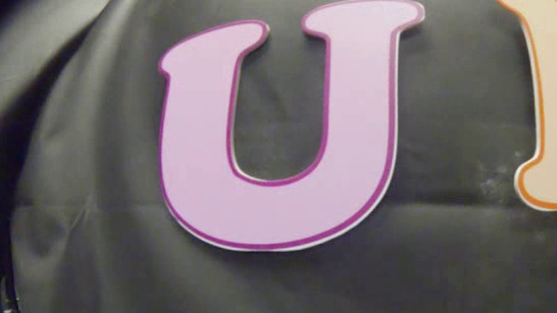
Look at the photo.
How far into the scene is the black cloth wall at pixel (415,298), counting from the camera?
25.4 centimeters
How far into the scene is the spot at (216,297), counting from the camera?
31.4 centimeters
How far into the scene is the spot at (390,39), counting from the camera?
32.5 centimeters
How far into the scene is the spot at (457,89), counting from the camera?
29.3 centimeters
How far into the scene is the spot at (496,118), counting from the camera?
27.5 centimeters
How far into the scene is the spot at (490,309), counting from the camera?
22.9 centimeters
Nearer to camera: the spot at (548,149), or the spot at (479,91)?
the spot at (548,149)
